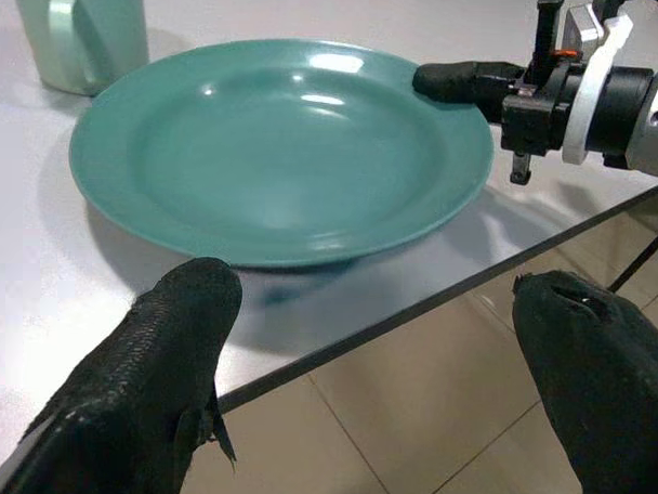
From this vantage point, how far off is the plate at <280, 148>?
271 mm
please estimate depth for point <502, 200>
295 mm
How far away does point <133, 207> sit from the point where this was shot?
201 mm
